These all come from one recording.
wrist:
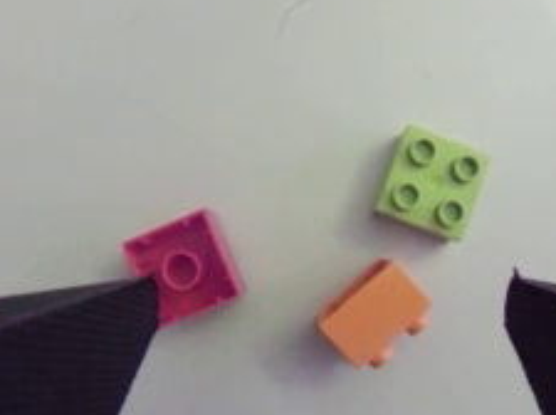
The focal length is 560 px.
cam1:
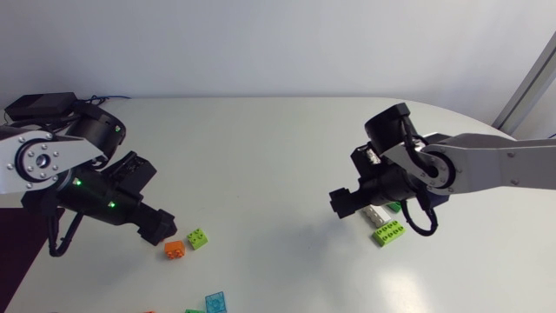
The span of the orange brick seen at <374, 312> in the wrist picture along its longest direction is 3.3 centimetres.
